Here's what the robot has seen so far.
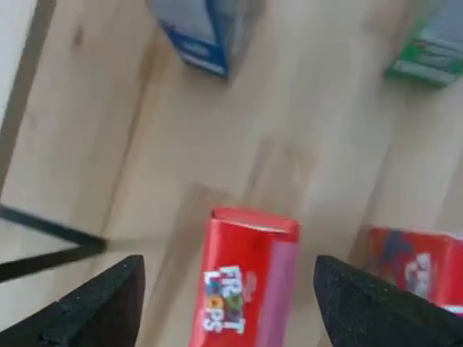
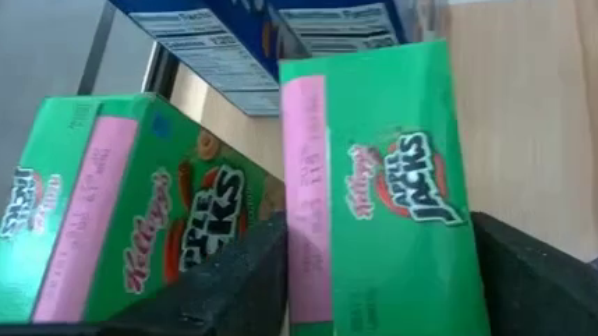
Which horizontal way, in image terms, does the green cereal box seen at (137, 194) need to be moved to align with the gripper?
right
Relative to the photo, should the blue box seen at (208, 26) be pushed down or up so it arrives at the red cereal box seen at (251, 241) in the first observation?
down
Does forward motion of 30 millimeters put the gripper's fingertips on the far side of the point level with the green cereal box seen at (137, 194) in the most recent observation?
Yes.
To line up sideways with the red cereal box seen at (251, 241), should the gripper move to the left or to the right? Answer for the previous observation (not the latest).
right
